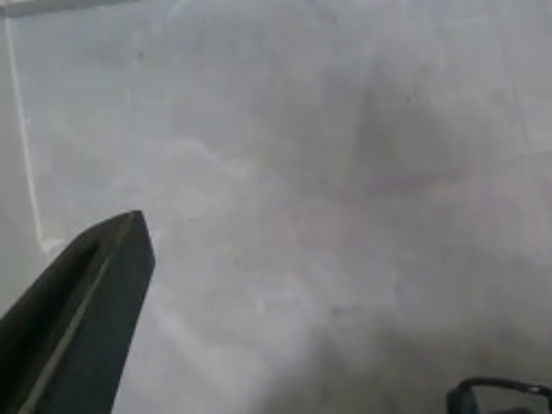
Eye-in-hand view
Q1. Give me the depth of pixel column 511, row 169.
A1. About 83.5 cm from the camera.

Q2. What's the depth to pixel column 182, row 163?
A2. Estimated at 83.2 cm.

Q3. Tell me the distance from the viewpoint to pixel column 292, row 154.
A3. That's 83.7 cm.

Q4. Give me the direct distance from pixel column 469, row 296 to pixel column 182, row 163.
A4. They're about 35.7 cm apart.

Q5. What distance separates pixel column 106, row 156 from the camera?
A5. I'd estimate 83.2 cm.

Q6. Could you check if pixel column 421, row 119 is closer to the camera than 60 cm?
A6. No.

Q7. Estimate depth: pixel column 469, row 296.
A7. It's 79.5 cm away.

